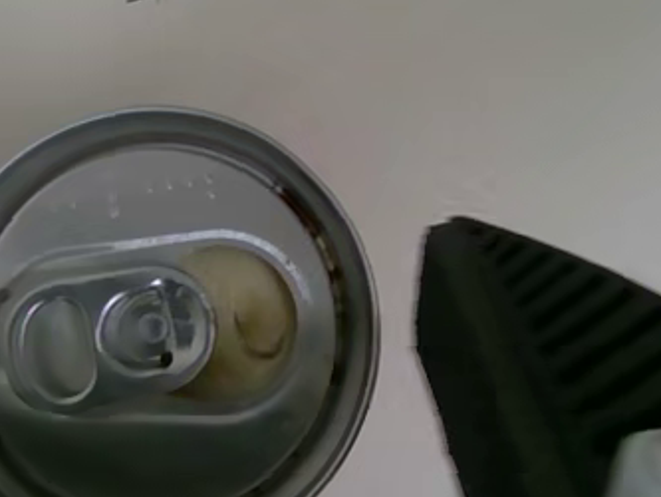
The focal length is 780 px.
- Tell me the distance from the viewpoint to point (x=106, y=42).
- ~24.5 centimeters.
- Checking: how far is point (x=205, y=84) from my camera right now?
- ~25.0 centimeters.
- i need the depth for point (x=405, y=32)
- ~26.2 centimeters.
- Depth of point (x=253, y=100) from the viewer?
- ~25.2 centimeters.
